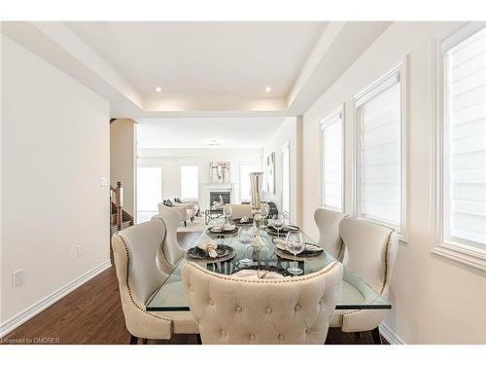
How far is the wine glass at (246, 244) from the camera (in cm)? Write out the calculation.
Opposite edges: (244, 228), (245, 265)
Real size ≈ 30.2 cm
Apparent size = √((245 - 244)² + (265 - 228)²) = 37 px
Focal length ≈ 240 px
Distance = focal length · real size / apparent size = 240 · 30.2 / 37 = 195.9 cm
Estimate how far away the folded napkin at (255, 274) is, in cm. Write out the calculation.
Opposite edges: (232, 274), (282, 274)
Real size ≈ 25.7 cm
Apparent size = 282 - 232 = 50 px
Distance = focal length · real size / apparent size = 240 · 25.7 / 50 = 123.4 cm
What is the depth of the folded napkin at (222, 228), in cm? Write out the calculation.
Opposite edges: (207, 230), (236, 227)
Real size ≈ 29.0 cm
Apparent size = √((236 - 207)² + (230 - 227)²) = 29 px
Distance = focal length · real size / apparent size = 240 · 29.0 / 29 = 240.0 cm
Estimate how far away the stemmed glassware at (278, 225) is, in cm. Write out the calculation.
Opposite edges: (273, 216), (279, 234)
Real size ≈ 18.9 cm
Apparent size = √((279 - 273)² + (234 - 216)²) = 19 px
Distance = focal length · real size / apparent size = 240 · 18.9 / 19 = 238.7 cm
